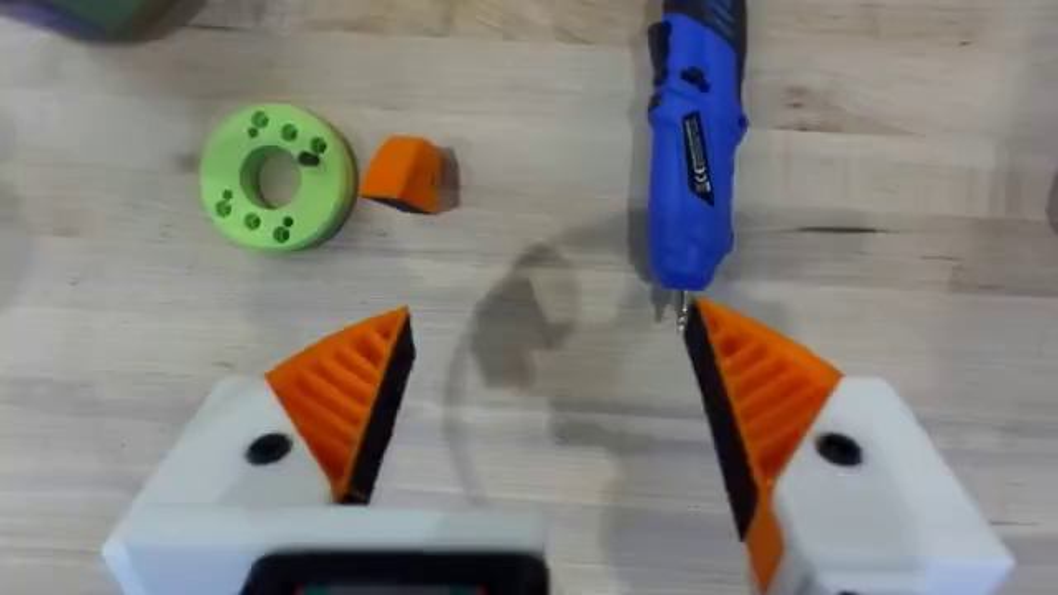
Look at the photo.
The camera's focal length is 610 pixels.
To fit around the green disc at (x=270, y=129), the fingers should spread 91 millimeters.
